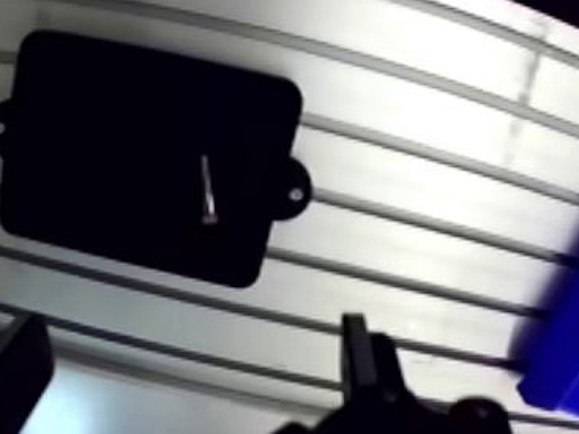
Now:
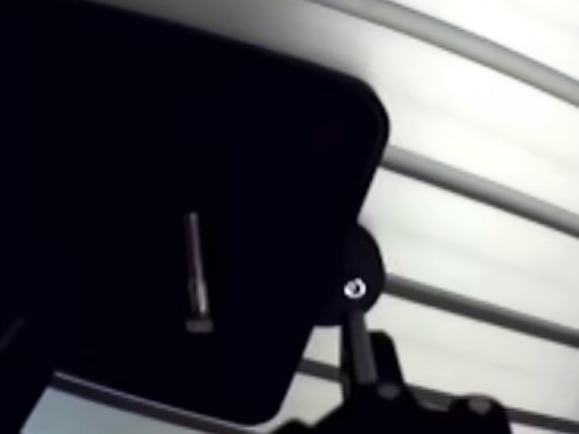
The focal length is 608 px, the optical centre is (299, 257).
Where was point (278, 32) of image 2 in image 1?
[245, 58]
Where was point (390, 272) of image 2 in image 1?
[316, 186]
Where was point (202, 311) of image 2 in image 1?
[211, 211]
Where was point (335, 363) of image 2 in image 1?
[290, 249]
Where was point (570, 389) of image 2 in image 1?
[450, 266]
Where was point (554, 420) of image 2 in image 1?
[442, 288]
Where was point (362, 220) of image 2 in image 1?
[293, 154]
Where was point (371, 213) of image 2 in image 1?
[299, 152]
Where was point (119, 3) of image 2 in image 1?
[161, 48]
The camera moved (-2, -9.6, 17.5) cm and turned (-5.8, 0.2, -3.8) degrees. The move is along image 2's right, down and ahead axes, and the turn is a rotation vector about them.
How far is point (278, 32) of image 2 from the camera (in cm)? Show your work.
Same point in image 1: (245, 58)
Lens distortion: too large to triangulate
Depth ≈ 19.9 cm
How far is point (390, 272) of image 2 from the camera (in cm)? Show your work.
Same point in image 1: (316, 186)
Lens distortion: small
With the camera's turn undone = (316, 186) rotated by (5.8, -0.2, 3.8) degrees = (321, 124)
Shift in y = 124 − 272 = -148 px
Pixels from centre = 124 − 257 = -133 px
Depth = (focal length × move down − pixels from centre × move ahead) / shift = (608 × (-9.6) − (-133) × 17.5) / (-148) = (-5836.8 − (-2327.5)) / (-148) = -3509.3 / (-148) = 23.7 cm
